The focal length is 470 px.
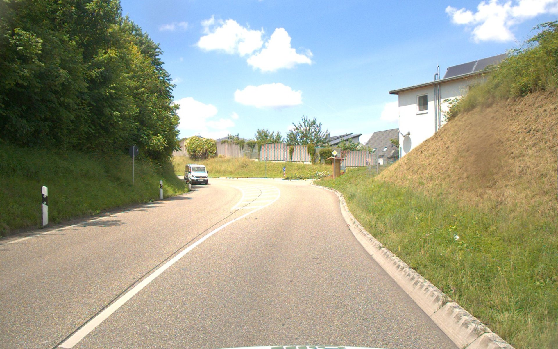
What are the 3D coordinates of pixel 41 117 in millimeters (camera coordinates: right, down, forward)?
(-10151, -2168, 19659)

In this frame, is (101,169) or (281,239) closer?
(281,239)

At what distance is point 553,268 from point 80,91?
2159 centimetres

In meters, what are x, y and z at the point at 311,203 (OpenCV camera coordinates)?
(1.42, 1.53, 23.96)

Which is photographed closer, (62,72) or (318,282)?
(318,282)

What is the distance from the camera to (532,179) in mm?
8951

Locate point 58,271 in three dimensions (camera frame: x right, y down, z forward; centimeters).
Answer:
(-337, 143, 703)

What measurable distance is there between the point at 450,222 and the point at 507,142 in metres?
3.96

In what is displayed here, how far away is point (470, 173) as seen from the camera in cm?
1253

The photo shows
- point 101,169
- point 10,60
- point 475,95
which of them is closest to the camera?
point 10,60

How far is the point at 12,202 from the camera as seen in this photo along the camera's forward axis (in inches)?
518

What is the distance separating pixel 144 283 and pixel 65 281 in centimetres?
108

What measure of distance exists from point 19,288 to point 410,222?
27.4 feet

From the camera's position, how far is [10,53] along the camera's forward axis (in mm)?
14362

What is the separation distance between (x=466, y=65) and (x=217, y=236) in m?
25.6

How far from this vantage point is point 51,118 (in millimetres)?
19346

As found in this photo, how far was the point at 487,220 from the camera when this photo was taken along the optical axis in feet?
27.6

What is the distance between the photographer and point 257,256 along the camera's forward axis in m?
8.54

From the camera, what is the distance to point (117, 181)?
24.2 meters

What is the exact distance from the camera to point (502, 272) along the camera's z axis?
555cm

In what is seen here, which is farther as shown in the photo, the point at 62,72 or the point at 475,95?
the point at 475,95

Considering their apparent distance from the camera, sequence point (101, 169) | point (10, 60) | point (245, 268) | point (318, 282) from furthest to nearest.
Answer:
point (101, 169), point (10, 60), point (245, 268), point (318, 282)

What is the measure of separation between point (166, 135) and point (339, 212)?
948 inches
